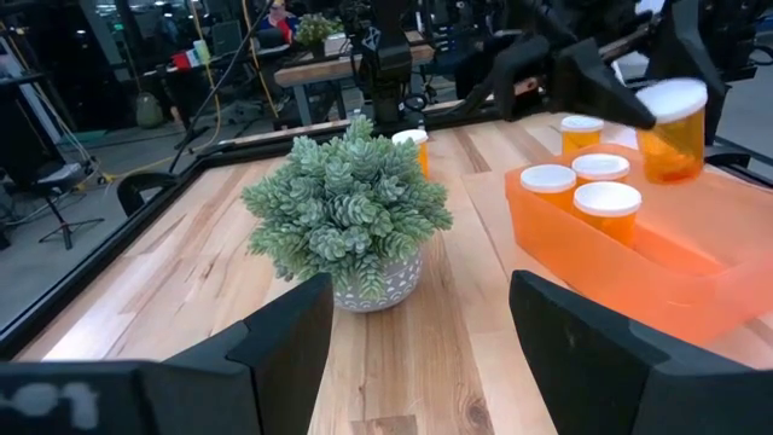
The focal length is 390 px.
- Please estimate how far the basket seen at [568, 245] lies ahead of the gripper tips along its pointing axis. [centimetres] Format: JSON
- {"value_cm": 18}
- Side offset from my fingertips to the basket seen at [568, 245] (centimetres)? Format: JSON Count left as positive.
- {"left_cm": -13}
